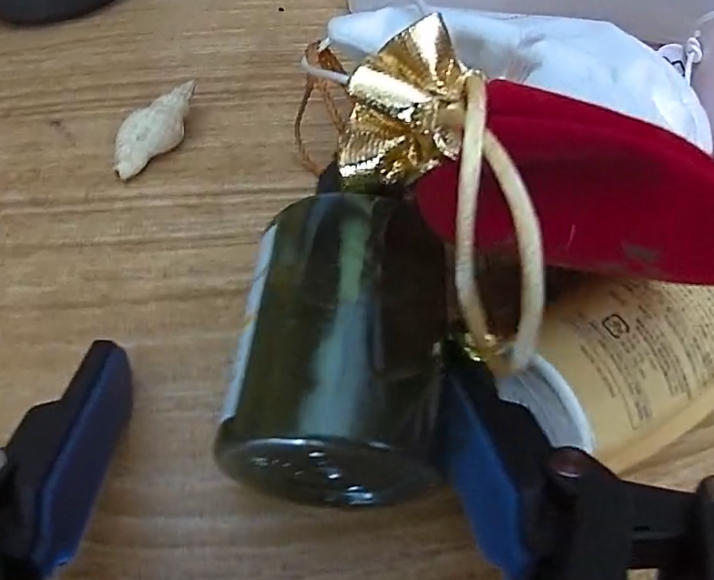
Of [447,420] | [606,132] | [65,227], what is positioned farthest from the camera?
[65,227]

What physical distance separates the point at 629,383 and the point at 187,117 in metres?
0.156

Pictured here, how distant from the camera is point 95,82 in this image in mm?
185

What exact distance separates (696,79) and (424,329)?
0.154 metres

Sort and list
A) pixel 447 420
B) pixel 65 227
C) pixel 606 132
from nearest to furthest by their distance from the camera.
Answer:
pixel 606 132 → pixel 447 420 → pixel 65 227

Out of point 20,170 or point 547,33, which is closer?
point 547,33

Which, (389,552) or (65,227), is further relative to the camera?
(65,227)

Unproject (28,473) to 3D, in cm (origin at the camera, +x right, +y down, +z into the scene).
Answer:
(-4.8, 3.0, 7.1)

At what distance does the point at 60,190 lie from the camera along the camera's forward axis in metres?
0.153

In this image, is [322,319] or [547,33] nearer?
[322,319]

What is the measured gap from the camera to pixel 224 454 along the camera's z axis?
9.0 centimetres

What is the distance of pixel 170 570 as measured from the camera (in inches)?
3.94

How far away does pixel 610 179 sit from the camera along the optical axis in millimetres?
78

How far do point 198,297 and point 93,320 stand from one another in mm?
28

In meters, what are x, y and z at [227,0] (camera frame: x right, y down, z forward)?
(-0.058, -0.133, 0.228)

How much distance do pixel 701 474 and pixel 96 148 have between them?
20.5 centimetres

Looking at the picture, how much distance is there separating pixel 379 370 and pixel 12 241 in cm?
11.7

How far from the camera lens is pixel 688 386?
110 millimetres

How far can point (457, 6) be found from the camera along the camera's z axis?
0.227 metres

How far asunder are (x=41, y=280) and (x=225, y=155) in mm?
69

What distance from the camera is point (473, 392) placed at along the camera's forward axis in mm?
98

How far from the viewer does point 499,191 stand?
81 mm

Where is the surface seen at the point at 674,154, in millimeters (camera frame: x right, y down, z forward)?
(48, -18, 72)
